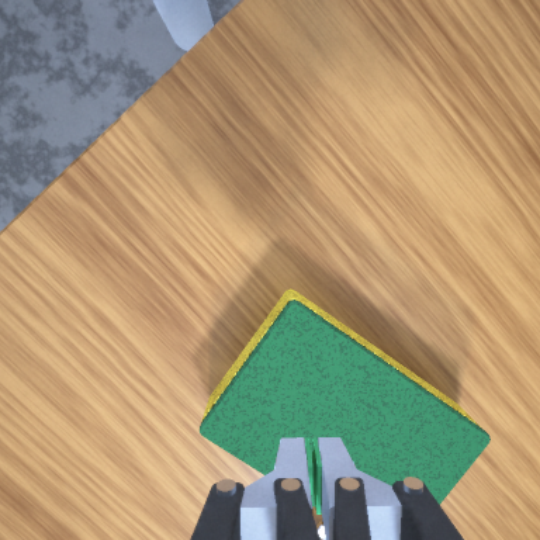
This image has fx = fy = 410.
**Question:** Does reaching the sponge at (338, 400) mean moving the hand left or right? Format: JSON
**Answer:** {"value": "right"}

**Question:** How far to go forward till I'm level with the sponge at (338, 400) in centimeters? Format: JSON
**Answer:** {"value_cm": 5.7}

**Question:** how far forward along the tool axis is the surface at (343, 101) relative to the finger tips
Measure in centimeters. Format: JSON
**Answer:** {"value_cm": 8.9}

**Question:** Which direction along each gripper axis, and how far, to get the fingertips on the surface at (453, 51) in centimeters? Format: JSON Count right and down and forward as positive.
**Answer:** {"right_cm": 7.3, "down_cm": -14.9, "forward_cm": 9.1}

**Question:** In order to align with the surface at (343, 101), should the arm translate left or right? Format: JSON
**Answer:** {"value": "right"}

